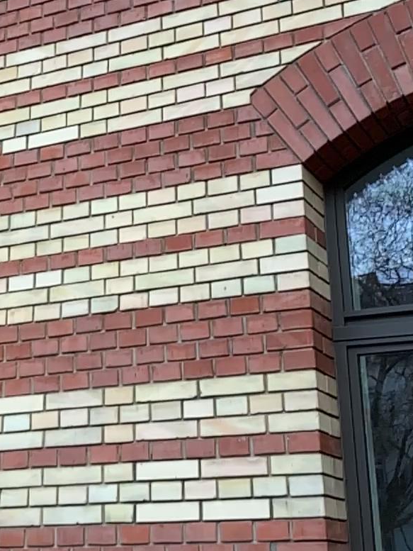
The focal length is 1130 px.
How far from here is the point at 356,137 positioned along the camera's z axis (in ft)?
14.1

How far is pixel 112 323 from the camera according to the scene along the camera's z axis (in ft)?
14.5

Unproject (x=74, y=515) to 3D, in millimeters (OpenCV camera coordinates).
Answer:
(-491, 885, 4293)

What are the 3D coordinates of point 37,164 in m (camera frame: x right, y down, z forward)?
(-0.71, -0.47, 4.73)

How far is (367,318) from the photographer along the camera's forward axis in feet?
14.0

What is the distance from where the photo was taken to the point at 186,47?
15.0ft

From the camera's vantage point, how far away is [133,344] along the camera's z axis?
435 centimetres

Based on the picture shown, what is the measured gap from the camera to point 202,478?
13.5 ft

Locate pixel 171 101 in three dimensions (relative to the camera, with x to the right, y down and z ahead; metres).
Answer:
(-0.14, -0.71, 4.54)

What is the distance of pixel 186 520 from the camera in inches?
162

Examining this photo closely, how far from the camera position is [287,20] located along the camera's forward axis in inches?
174

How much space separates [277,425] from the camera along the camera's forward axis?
4.04 metres
